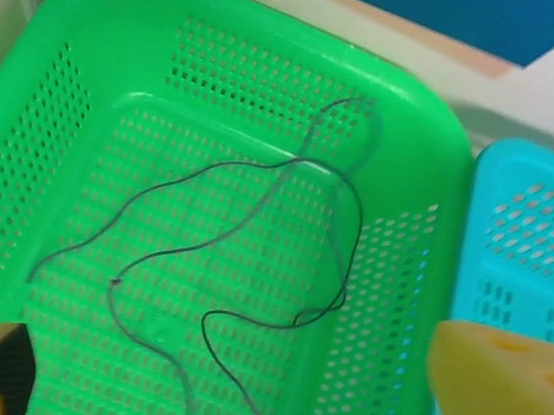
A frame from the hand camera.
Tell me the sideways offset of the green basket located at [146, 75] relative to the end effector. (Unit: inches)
Left: 2.2 inches
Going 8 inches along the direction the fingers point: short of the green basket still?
Yes
